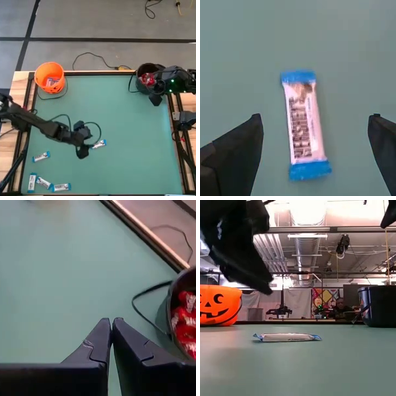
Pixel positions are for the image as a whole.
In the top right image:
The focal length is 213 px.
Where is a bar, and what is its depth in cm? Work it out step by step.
Location: (303, 124)
Edge pixels: (301, 71), (310, 178)
Size in the image = √((310 - 301)² + (178 - 71)²) = 107 px
Real size ≈ 9.3 cm
Depth = focal length · real size / size in the image = 213 · 9.3 / 107 = 18.5 cm
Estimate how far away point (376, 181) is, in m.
0.174
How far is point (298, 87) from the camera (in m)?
0.194
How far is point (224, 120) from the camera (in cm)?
17.7
